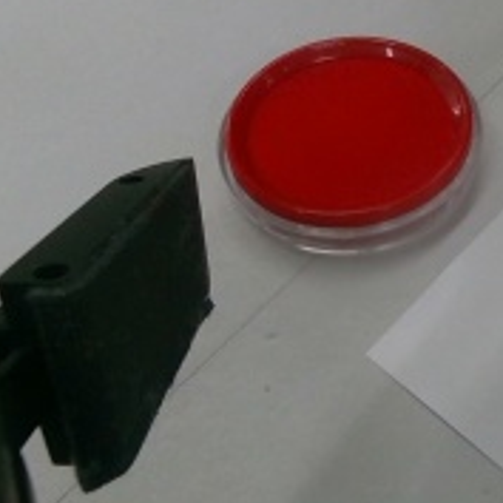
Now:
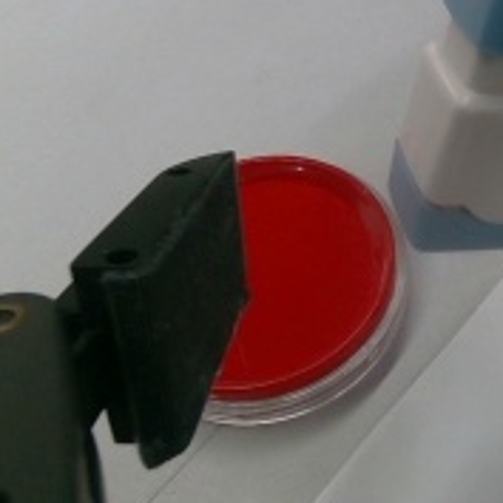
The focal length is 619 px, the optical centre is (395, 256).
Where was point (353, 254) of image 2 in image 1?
[433, 117]
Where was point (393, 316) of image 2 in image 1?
[470, 169]
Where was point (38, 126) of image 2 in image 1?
[128, 16]
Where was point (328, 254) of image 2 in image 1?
[410, 117]
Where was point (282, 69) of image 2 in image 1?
out of view
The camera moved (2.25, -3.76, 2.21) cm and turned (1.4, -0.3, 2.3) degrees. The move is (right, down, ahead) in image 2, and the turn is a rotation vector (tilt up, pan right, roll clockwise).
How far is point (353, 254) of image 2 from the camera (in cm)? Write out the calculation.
Same point in image 1: (433, 117)
Lens distortion: small
With the camera's turn undone = (433, 117) rotated by (-1.4, 0.3, -2.3) degrees = (431, 131)
Shift in y = 131 - 254 = -123 px
Pixels from centre = 131 - 256 = -125 px
Depth = (focal length * move down - pixels from centre * move ahead) / shift = (619 * (-3.76) - (-125) * 2.21) / (-123) = (-2327.44 - (-276.25)) / (-123) = -2051.19 / (-123) = 16.7 cm
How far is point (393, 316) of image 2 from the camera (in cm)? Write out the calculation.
Same point in image 1: (470, 169)
Lens distortion: small
With the camera's turn undone = (470, 169) rotated by (-1.4, 0.3, -2.3) degrees = (470, 181)
Shift in y = 181 - 316 = -135 px
Pixels from centre = 181 - 256 = -75 px
Depth = (focal length * move down - pixels from centre * move ahead) / shift = (619 * (-3.76) - (-75) * 2.21) / (-135) = (-2327.44 - (-165.75)) / (-135) = -2161.69 / (-135) = 16.0 cm
